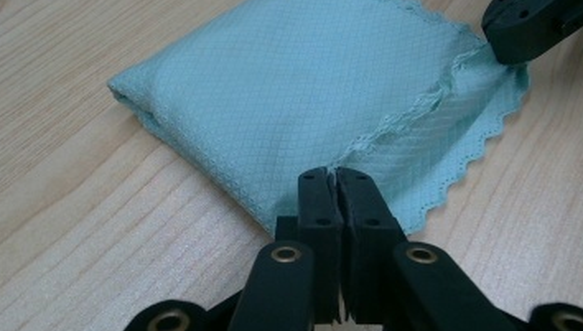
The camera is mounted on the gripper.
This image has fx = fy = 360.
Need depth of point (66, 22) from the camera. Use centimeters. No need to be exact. 17 centimeters
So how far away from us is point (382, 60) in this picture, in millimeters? 148 millimeters
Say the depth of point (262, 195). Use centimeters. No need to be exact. 10 centimeters
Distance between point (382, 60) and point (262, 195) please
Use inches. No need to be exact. 3 inches
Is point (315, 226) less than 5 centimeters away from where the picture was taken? No
